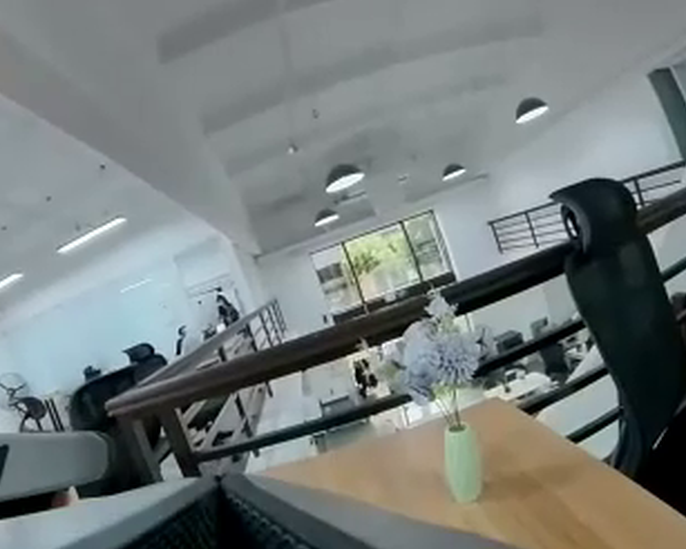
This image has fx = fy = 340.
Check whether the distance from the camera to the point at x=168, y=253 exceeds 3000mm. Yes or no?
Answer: yes
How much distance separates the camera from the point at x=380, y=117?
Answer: about 581.2cm
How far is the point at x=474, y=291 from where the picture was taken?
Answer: about 90.8cm
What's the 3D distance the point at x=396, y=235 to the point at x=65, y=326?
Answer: about 695.3cm
